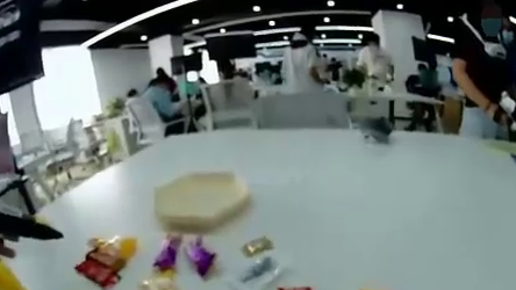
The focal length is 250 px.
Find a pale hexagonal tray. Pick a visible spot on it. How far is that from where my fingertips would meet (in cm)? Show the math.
Where the fingertips would meet: pixel (251, 281), depth ≈ 12.8 cm
Pale hexagonal tray: pixel (196, 202), depth ≈ 52.3 cm
Ahead = object depth - fingertip depth = 52.3 - 12.8 = 39.5 cm
Right of the fingertips ≈ -8.5 cm
Down from the fingertips ≈ -1.1 cm
Straight-line distance = sqrt(ahead^2 + right^2 + down^2) = sqrt(39.5^2 + (-8.5)^2 + (-1.1)^2) = 40.4 cm
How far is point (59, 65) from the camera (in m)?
3.834
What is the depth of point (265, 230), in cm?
40.9
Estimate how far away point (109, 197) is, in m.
0.629
